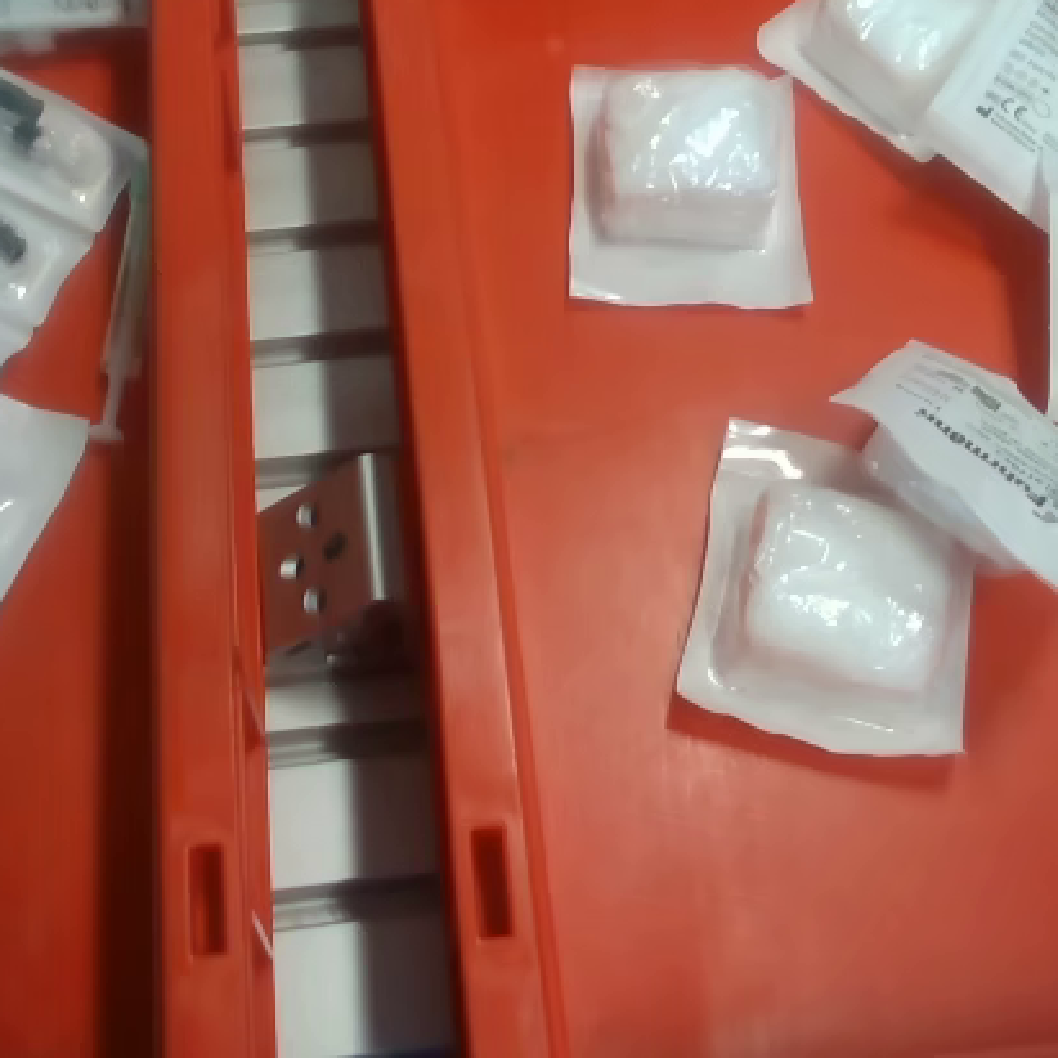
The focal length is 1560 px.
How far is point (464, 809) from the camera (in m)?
0.318
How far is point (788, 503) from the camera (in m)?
0.403
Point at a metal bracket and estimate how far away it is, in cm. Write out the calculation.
Pixel: (333, 575)
Opposite edges: (327, 474), (337, 669)
Span in pixels = sqrt((337 - 327)**2 + (669 - 474)**2) = 195 px
True span ~ 5.2 cm
Distance from the camera = focal length * true span / span in pixels = 1560 * 5.2 / 195 = 41.6 cm
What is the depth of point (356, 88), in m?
0.506
